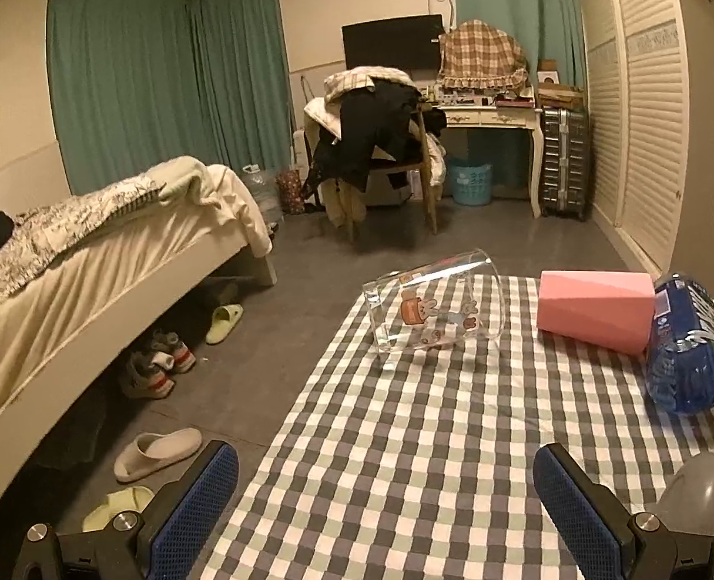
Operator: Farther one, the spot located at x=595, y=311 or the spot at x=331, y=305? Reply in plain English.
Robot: Of the two, the spot located at x=595, y=311 and the spot at x=331, y=305, the farther is the spot at x=331, y=305.
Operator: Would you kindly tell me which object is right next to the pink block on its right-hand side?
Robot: A blue plastic bottle
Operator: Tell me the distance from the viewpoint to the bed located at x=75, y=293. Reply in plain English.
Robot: In this image, the depth of the bed located at x=75, y=293 is roughly 75.0 cm.
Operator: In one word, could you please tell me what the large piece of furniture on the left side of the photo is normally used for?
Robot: Sleeping
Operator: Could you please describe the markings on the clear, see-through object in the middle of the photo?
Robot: It has small cartoon animal pictures printed on it.
